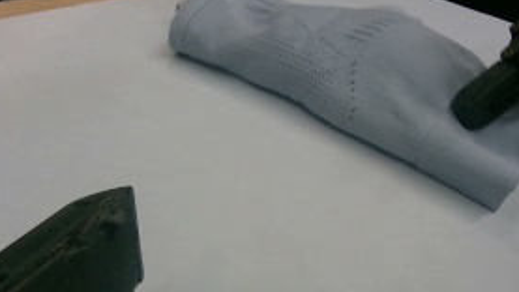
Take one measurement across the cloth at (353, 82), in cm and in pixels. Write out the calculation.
Physical size ≈ 9.7 cm
Edge pixels: (332, 127), (391, 8)
Size in pixels = √((391 − 332)² + (127 − 8)²) = 133 px
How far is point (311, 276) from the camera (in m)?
0.19
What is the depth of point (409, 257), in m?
0.21
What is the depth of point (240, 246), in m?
0.20
